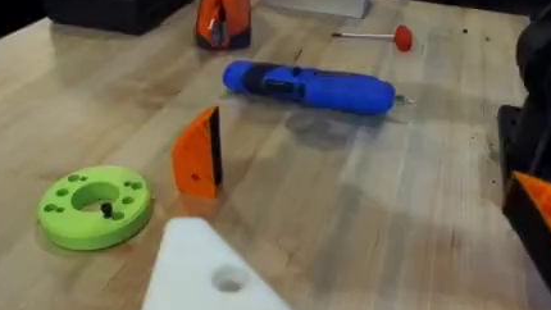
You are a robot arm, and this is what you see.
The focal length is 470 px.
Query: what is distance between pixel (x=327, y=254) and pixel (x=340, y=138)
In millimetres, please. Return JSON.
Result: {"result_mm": 172}
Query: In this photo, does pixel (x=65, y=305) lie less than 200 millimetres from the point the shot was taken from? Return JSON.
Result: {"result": false}
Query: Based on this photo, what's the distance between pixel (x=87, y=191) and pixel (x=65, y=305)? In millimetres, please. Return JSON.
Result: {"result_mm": 109}
